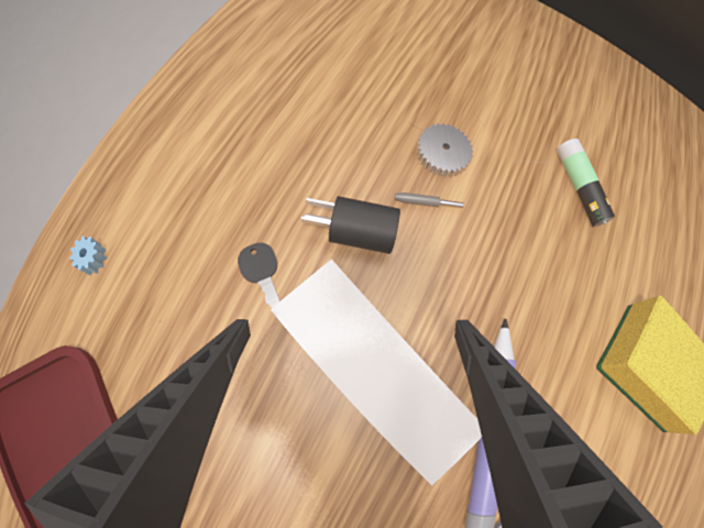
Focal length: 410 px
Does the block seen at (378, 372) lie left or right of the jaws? My answer: right.
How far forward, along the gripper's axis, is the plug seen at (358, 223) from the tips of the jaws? About 10.0 centimeters along the axis.
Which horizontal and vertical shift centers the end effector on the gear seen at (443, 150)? 5.9 centimeters right and 5.2 centimeters up to line up with the gear seen at (443, 150).
